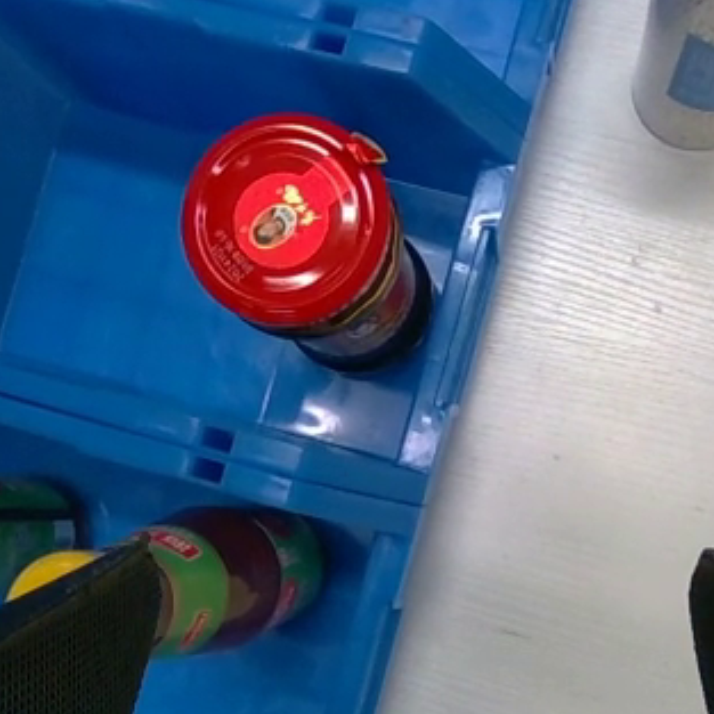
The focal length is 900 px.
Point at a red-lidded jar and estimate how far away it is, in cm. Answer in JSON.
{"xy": [299, 247], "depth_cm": 27.1}
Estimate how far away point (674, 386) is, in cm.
39.8
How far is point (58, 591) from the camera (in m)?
0.120
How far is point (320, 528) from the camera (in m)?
0.402
